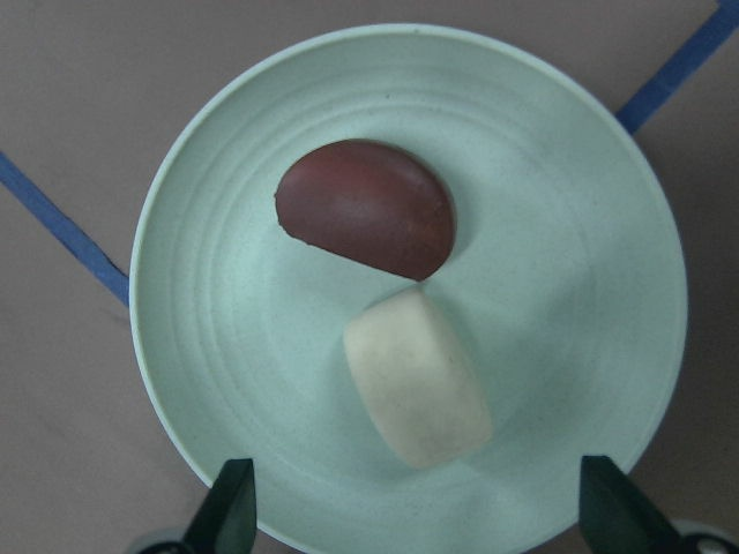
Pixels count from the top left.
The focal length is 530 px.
[request] Does the pale green plate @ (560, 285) lie left or right of the jaws?
(1) right
(2) left
[reply] 1
[request] How much farther forward along the gripper's axis is the pale green plate than the fingertips?
(1) 9.3 cm
(2) 4.8 cm
[reply] 2
